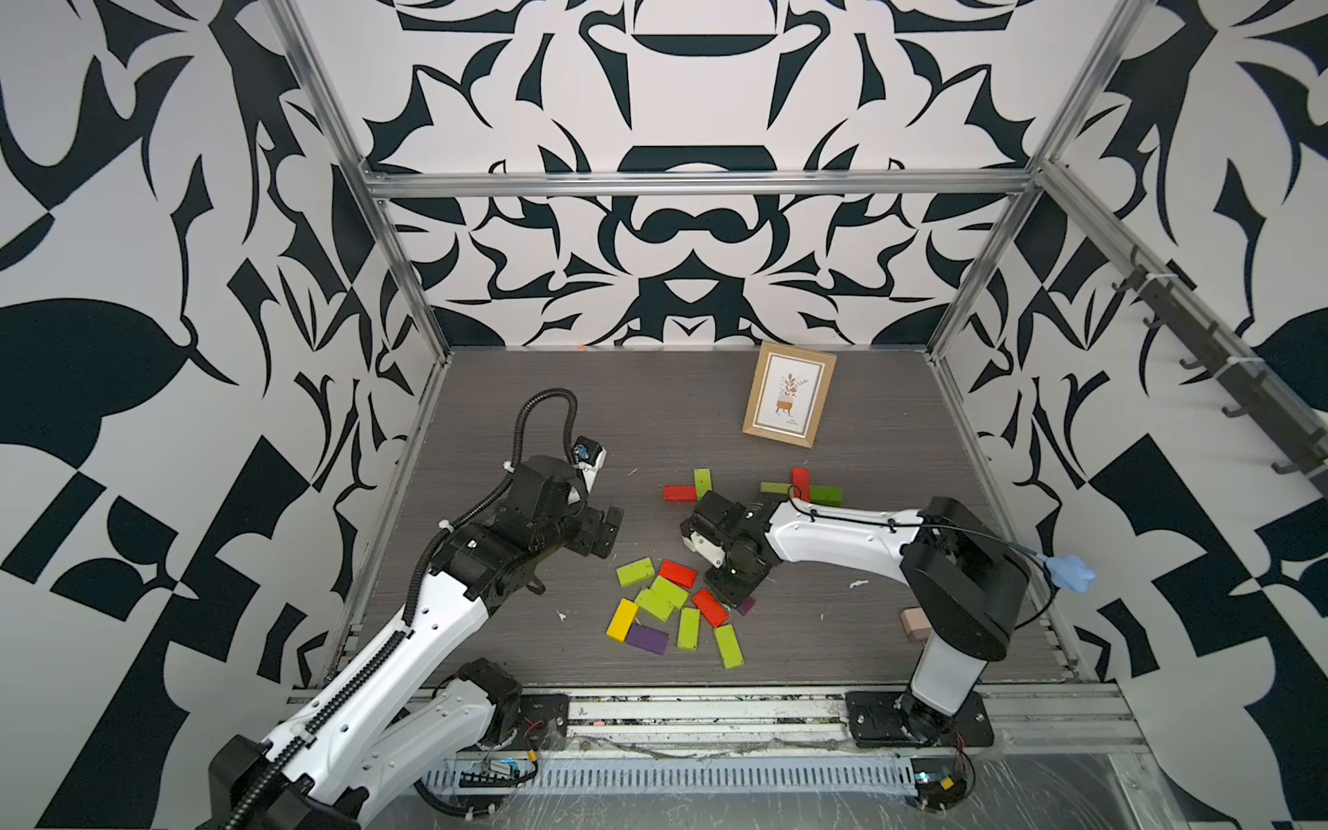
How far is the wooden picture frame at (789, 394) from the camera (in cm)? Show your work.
Real span ≈ 18.8 cm
Opposite edges: (779, 440), (799, 349)
Span in the image = √((799 - 779)² + (440 - 349)²) = 93 px
Focal length ≈ 520 px
Distance from the camera = focal length · real span / span in the image = 520 · 18.8 / 93 = 105.1 cm
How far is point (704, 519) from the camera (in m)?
0.736
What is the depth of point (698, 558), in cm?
82.5
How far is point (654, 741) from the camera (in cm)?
74.7
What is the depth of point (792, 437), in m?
1.052
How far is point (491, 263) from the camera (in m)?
1.089
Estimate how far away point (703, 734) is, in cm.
74.8
